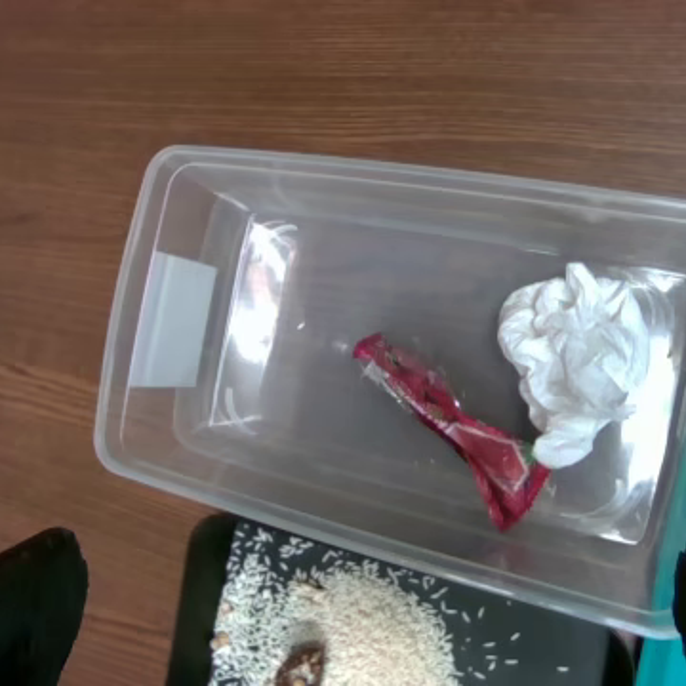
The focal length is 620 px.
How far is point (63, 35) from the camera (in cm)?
51.0
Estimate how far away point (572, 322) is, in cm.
32.3
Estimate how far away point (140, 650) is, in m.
0.455
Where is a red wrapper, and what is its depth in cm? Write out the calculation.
Pixel: (509, 477)
Edge pixels: (390, 343), (530, 506)
Size in pixels = sqrt((530 - 390)^2 + (506 - 343)^2) = 215 px
Real size: about 12.4 cm
Distance = focal length * real size / size in pixels = 620 * 12.4 / 215 = 35.8 cm
